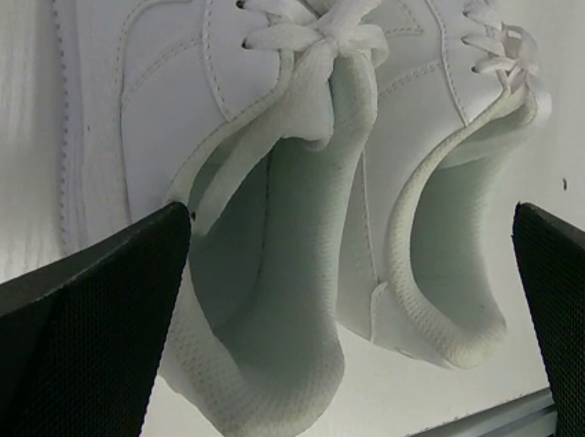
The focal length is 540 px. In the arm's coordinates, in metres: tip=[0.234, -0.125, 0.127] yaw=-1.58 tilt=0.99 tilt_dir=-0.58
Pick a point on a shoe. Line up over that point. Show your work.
Shoe: at (211, 3)
Going straight down, the gripper lands at: (186, 176)
Offset right in the picture ≈ -0.029 m, after correcting for the viewing angle (in raw pixels, the point is right of the landing spot)
Offset up in the picture ≈ 0.059 m
Picture right, in the arm's axes = (cos(yaw), sin(yaw)) = (cos(-1.58), sin(-1.58)) = (-0.009, -1.000)
Picture up, in the arm's axes = (-sin(yaw), cos(yaw)) = (1.000, -0.009)
Move = offset right × picture right + offset up × picture up = -0.029 × (-0.009, -1.000) + 0.059 × (1.000, -0.009) = (0.059, 0.028) m
Target = tip + move = (0.234, -0.125) + (0.059, 0.028) = (0.293, -0.097) m
Distance to move = √(0.059² + 0.028²) = 0.065 m
Lined up before moving (within 0.02 m)? 0.065 ≥ 0.02, so no
